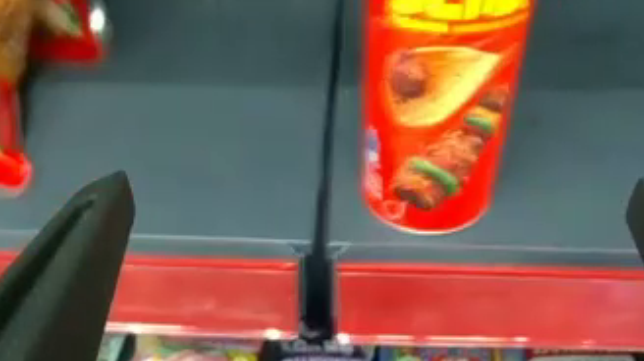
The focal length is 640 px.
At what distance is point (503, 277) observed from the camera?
0.283 m

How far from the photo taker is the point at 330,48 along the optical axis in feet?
1.451

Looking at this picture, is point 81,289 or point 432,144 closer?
point 81,289

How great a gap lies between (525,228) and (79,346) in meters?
0.246

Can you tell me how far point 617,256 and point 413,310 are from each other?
100 millimetres

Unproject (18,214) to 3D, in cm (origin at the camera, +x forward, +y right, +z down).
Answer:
(33.2, -15.6, 1.8)

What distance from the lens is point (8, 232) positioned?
32.3cm

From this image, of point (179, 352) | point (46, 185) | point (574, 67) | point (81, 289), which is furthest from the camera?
point (179, 352)

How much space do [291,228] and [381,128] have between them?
6.9 cm

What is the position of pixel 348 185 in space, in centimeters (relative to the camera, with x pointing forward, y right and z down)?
(33.0, 1.4, 0.3)

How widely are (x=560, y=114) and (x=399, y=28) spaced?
0.593 feet

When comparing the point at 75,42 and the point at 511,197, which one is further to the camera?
the point at 75,42

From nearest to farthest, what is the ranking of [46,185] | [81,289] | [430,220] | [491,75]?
[81,289] < [491,75] < [430,220] < [46,185]

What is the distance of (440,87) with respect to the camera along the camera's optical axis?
0.248 m

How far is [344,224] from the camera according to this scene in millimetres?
307

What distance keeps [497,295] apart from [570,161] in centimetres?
10.5

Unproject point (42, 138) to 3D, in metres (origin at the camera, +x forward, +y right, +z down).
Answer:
(0.380, -0.163, -0.024)

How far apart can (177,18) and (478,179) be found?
288 millimetres

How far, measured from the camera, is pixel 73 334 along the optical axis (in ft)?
0.326

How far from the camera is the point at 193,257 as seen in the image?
299mm

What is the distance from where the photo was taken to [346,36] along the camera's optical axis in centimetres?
45.1

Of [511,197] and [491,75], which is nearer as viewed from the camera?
[491,75]

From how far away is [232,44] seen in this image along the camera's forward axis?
0.449 m
